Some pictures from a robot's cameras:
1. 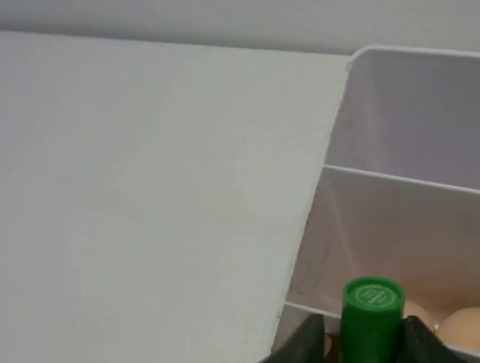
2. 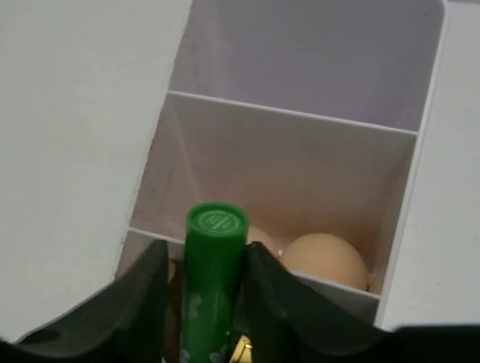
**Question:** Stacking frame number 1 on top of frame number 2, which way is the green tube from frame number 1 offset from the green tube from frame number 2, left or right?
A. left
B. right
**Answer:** B

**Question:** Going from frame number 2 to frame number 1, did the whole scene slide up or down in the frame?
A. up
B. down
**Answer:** B

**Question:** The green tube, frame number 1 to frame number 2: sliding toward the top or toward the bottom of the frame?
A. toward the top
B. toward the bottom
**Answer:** A

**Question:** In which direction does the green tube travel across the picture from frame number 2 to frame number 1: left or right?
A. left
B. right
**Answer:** B

